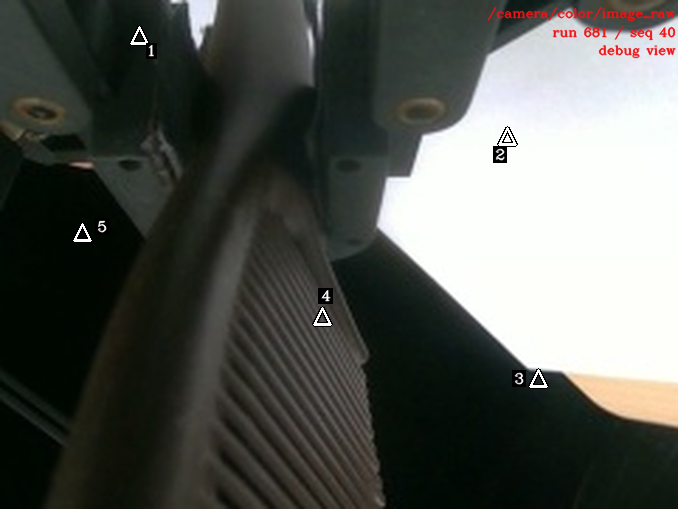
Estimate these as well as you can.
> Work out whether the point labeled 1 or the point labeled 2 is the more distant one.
the point labeled 2
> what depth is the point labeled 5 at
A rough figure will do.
about 969 mm
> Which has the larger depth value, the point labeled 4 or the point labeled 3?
the point labeled 3
